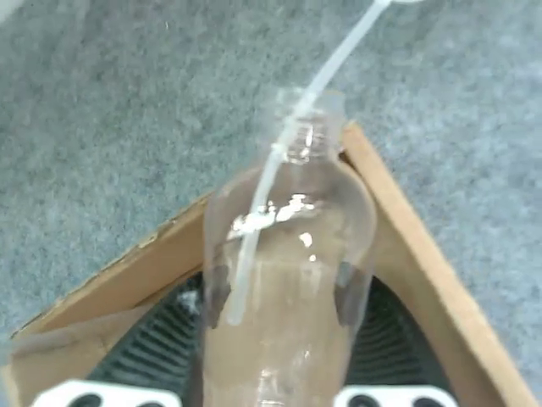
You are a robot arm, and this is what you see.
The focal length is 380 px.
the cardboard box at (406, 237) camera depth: 0.086 m
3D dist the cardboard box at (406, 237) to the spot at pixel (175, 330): 0.060 m
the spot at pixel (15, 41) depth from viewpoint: 0.210 m
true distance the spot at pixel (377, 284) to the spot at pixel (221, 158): 0.079 m
